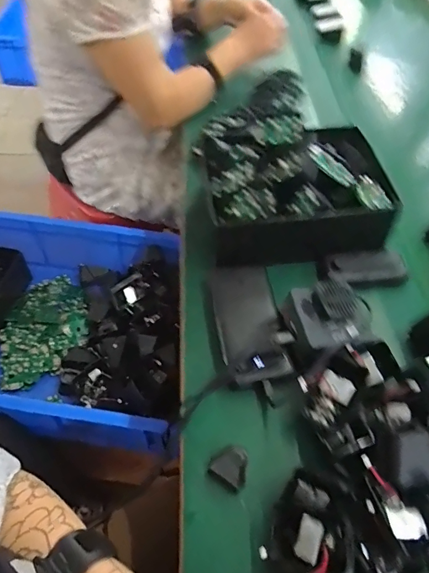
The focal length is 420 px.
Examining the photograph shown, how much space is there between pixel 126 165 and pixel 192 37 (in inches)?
15.81

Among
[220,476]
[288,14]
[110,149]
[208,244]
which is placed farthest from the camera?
[288,14]

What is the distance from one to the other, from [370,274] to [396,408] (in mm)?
177

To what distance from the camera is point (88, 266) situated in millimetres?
907

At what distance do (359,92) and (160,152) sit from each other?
20.24 inches

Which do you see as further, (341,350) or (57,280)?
(57,280)

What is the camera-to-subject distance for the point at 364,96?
102.1 centimetres

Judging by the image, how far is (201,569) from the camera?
356 millimetres

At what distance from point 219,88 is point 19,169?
1.343m

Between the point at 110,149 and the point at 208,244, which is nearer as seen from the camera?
the point at 208,244

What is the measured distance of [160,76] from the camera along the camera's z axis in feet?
2.342

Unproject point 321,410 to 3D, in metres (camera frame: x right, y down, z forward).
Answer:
(0.105, 0.121, 0.410)

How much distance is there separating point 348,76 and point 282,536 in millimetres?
1015

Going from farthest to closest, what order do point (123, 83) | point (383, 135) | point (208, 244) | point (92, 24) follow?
point (383, 135) > point (123, 83) > point (92, 24) > point (208, 244)

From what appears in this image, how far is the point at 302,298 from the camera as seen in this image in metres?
0.454

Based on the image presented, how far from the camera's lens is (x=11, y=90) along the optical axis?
1981 mm

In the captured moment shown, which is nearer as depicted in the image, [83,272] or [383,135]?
[83,272]

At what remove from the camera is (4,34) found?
1.272m

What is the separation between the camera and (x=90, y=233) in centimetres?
87.1

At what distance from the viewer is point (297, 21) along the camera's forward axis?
1.281 m

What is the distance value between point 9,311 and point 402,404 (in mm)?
745

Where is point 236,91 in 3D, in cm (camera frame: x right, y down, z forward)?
(4.4, -39.0, 83.9)

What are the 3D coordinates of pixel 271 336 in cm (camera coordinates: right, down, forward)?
(6.0, 5.3, 44.2)
